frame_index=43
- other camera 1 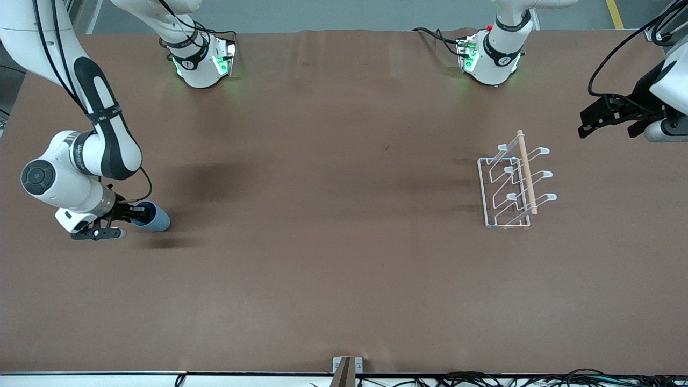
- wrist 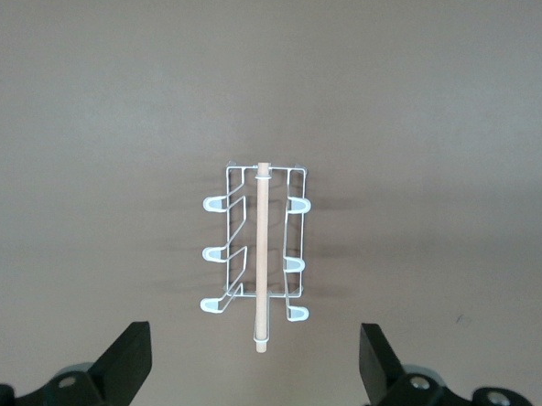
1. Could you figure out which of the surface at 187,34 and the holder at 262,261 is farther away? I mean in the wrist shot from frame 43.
the surface at 187,34
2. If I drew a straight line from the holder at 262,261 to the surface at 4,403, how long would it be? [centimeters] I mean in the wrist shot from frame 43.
35.5 cm
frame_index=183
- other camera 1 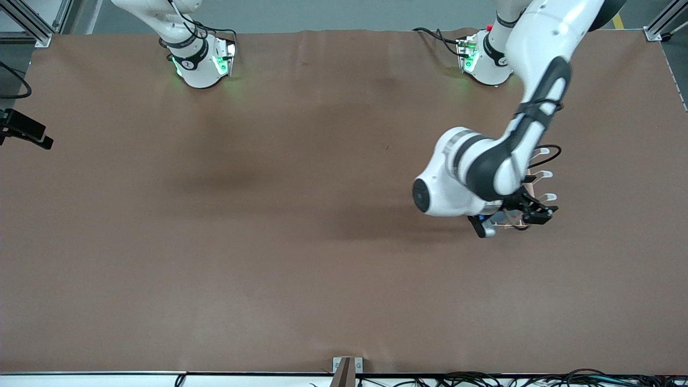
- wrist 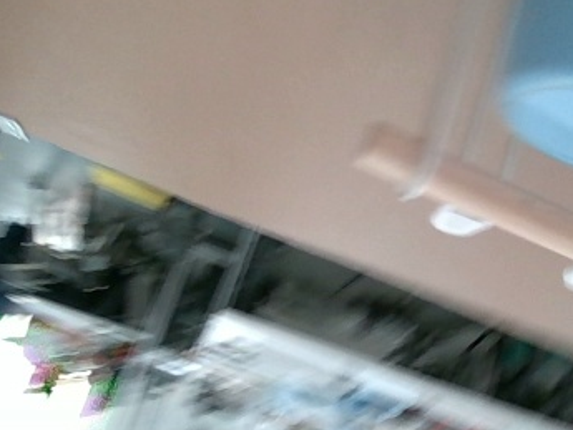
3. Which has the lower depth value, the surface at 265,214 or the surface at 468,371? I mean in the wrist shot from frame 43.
the surface at 265,214
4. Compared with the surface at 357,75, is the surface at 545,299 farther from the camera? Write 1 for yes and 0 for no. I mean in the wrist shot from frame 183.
1
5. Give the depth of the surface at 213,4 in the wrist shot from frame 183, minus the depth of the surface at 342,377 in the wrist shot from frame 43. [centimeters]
-19.6 cm
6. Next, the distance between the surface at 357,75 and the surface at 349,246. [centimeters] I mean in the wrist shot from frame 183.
37.0 cm
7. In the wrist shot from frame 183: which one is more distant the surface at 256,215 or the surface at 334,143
the surface at 256,215
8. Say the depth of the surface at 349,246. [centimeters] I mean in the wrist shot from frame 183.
81.4 cm
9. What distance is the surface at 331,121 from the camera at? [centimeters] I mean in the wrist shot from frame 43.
59.2 cm
